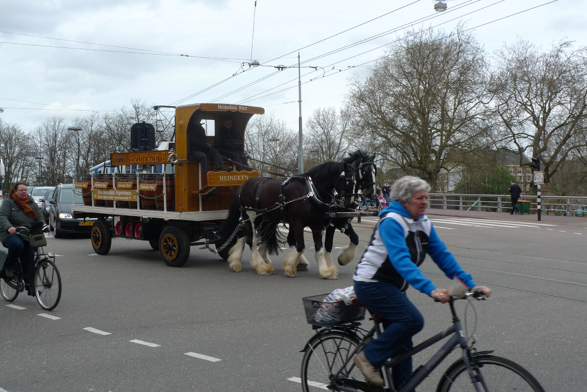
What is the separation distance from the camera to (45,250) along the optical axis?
47.0 ft

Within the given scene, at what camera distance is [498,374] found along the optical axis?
10.4 ft

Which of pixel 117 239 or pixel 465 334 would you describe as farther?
pixel 117 239

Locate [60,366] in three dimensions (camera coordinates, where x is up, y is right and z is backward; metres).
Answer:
(-1.48, -2.02, -5.14)

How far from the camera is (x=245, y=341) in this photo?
19.4 ft

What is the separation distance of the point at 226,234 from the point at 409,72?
1130 inches

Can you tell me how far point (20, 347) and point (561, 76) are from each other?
3560cm

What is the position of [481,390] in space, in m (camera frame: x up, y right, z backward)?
(-1.05, 1.02, -3.20)

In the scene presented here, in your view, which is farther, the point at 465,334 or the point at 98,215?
the point at 98,215

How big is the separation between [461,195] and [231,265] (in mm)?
26162

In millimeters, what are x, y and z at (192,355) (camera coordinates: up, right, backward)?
(-1462, -925, -5441)

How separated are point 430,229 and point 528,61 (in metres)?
35.9

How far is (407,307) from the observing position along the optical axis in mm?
3459

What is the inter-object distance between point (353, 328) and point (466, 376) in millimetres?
832

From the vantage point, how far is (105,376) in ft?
15.9

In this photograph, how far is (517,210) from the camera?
31062 mm

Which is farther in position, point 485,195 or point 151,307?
point 485,195

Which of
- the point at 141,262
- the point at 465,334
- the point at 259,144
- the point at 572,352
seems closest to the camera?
the point at 465,334

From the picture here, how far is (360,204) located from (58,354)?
7.36 m

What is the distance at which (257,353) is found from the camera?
18.0 ft

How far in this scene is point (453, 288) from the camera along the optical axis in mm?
3230

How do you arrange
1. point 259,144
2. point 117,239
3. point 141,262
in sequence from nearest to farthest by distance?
point 141,262 < point 117,239 < point 259,144

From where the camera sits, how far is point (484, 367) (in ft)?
10.6
